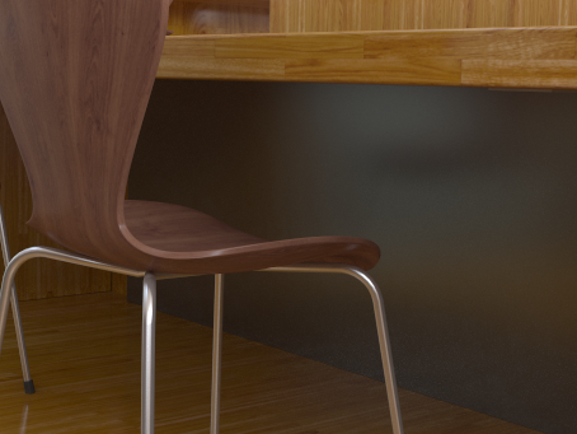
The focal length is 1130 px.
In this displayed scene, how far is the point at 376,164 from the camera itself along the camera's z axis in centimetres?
211

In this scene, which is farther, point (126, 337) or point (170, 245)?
point (126, 337)

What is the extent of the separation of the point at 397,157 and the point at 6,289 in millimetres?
951

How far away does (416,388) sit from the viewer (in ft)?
6.76

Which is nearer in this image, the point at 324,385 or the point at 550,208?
the point at 550,208

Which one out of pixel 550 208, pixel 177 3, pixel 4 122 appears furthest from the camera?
pixel 177 3

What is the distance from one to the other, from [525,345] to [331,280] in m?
0.49

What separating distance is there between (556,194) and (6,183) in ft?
4.87

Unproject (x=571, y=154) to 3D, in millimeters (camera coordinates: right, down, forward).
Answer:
(445, -98, 1758)

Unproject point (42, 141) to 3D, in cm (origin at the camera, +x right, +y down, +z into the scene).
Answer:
(-26, -8, 118)

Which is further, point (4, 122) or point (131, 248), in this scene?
point (4, 122)

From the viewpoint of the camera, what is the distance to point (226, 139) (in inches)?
97.7

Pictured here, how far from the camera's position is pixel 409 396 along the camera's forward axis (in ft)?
6.68

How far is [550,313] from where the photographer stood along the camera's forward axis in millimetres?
1807

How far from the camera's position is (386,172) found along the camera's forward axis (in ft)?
6.86

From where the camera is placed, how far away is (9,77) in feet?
3.98

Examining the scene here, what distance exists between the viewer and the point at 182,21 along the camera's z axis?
501 cm

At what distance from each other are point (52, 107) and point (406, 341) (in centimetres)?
109

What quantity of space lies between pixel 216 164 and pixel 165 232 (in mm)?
1153

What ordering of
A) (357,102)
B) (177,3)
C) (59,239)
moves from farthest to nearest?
(177,3)
(357,102)
(59,239)

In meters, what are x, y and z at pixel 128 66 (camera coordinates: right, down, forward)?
(-0.14, -0.14, 1.03)

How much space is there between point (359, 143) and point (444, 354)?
435 millimetres

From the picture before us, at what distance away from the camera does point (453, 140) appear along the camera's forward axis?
1.95m
